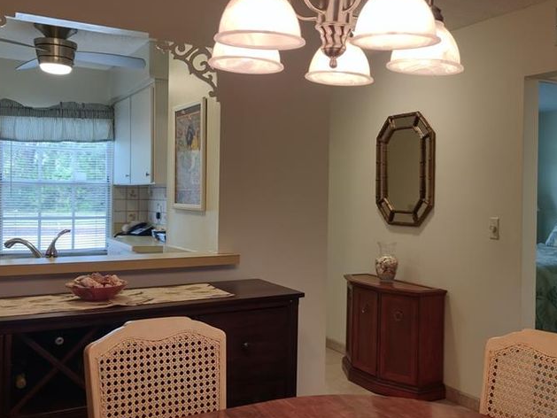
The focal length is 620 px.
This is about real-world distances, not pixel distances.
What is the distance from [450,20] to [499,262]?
1506 millimetres

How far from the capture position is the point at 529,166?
343 centimetres

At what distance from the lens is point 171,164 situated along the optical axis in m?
4.08

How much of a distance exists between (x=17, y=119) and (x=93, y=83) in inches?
31.3

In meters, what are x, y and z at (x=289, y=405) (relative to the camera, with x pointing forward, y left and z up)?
(1.73, -0.03, -0.54)

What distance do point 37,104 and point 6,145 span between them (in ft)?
1.53

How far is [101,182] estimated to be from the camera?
6.27m

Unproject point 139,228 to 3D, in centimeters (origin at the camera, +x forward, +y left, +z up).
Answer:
(585, 127, -18)

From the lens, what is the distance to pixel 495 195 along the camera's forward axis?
11.8 feet

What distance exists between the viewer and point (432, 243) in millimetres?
4091

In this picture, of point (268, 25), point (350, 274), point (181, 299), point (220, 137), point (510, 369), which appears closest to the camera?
point (268, 25)

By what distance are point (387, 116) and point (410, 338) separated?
160 centimetres

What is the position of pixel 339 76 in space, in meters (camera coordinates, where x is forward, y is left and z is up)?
(1.70, -0.17, 0.37)

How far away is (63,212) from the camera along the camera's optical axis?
6.16 meters

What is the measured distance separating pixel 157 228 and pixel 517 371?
4364 mm

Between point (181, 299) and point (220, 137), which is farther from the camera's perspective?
point (220, 137)

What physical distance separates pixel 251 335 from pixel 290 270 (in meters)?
0.70

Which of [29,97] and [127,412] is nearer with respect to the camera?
[127,412]

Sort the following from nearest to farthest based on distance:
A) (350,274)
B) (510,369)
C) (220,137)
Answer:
(510,369)
(220,137)
(350,274)

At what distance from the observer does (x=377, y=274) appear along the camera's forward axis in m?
4.31

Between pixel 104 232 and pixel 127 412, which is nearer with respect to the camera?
pixel 127 412

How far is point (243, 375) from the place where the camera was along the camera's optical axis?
8.39ft

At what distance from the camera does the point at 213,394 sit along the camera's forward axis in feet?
6.42
